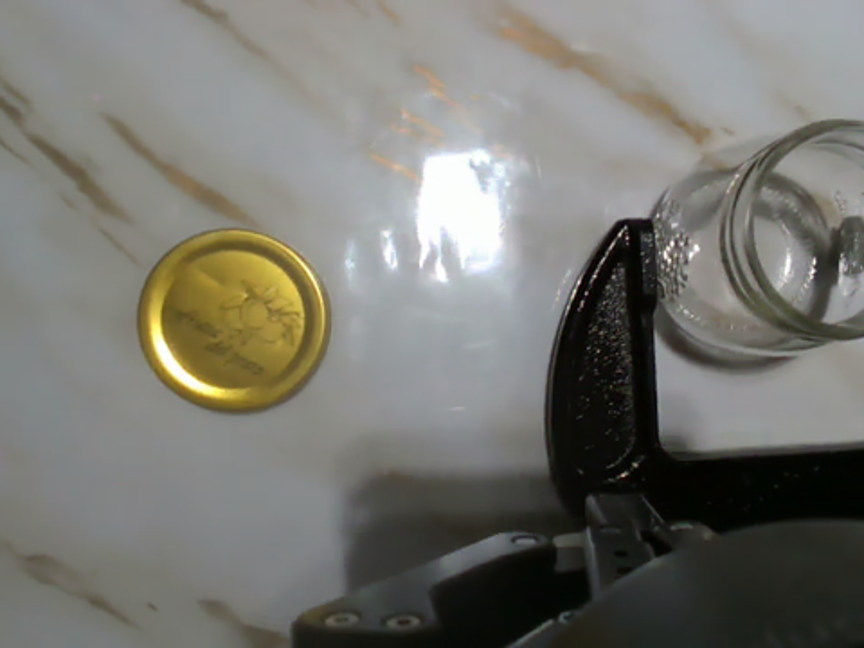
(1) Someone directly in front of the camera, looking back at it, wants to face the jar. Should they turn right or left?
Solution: left
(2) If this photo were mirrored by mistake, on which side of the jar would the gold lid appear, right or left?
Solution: right
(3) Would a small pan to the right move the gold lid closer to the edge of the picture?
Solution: yes
